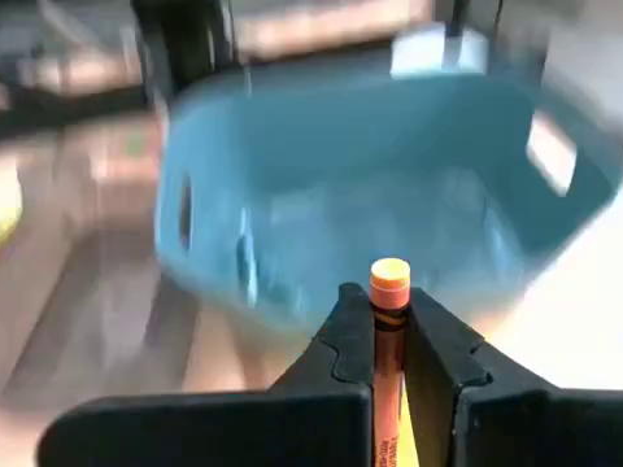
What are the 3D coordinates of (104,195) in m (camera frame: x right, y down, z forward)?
(-0.201, -0.038, 0.434)

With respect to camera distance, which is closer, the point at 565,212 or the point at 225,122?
the point at 565,212

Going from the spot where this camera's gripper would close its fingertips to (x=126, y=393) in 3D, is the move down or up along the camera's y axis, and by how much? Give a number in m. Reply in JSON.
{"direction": "down", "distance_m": 0.091}

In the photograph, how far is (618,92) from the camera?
1.934 m

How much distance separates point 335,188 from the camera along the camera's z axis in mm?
398

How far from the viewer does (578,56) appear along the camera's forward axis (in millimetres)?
2175

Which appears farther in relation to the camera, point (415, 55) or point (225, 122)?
point (415, 55)

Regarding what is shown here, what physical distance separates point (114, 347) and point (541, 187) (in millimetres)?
343

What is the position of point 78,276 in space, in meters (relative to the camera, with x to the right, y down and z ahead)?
(-0.192, 0.036, 0.371)

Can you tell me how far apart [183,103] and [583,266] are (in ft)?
1.526

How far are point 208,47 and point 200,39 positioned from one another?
0.042 feet

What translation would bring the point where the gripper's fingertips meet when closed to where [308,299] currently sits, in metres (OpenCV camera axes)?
(-0.024, 0.033, 0.226)

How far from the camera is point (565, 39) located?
7.584 feet

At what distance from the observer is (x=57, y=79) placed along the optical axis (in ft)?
1.945

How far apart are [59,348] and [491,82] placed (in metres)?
0.396

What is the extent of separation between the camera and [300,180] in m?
0.384

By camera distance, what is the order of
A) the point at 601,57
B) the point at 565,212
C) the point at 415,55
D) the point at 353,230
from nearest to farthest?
the point at 565,212 → the point at 353,230 → the point at 415,55 → the point at 601,57

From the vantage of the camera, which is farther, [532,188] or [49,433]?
[532,188]

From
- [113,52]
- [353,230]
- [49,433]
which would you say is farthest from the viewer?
[113,52]

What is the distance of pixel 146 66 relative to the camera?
1.740ft

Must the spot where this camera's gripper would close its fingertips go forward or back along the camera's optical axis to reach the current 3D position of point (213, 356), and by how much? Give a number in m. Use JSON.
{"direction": "forward", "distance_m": 0.204}

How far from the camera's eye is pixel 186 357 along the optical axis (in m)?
0.313

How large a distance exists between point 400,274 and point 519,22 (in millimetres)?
3010

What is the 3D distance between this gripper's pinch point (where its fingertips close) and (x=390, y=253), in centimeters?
25.1

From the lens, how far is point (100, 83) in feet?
1.797

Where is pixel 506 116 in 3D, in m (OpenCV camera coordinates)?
(0.163, -0.098, 0.334)

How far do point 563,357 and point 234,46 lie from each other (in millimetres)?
499
